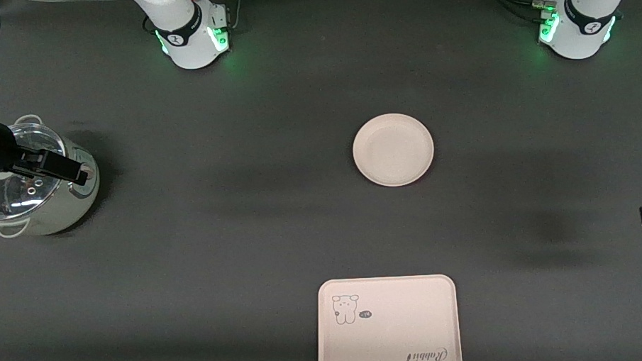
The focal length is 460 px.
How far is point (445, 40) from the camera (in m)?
1.256
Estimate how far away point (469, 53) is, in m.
1.245
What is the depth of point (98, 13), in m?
1.352
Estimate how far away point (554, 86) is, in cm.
119.7
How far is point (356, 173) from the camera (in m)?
1.135
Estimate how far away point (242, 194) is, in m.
1.132
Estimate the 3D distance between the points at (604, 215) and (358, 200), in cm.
57.4
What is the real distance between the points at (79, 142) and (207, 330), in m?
0.618
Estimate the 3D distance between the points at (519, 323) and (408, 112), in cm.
56.8
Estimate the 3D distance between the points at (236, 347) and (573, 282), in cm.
75.1
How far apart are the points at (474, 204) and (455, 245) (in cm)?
11.2
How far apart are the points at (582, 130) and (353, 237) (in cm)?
62.8
